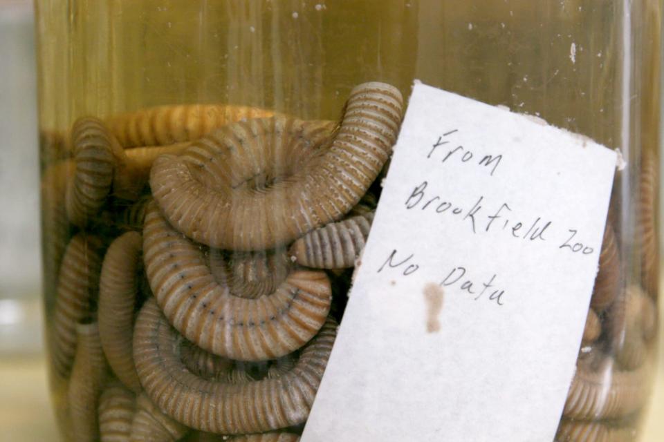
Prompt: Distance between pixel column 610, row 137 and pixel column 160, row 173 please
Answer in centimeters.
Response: 13.2 cm

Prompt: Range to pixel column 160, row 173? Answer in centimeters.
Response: 31.6 cm

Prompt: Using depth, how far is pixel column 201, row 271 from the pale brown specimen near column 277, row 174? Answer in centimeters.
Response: 3.2 cm

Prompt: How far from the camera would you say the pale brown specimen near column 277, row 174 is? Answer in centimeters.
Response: 31.5 cm

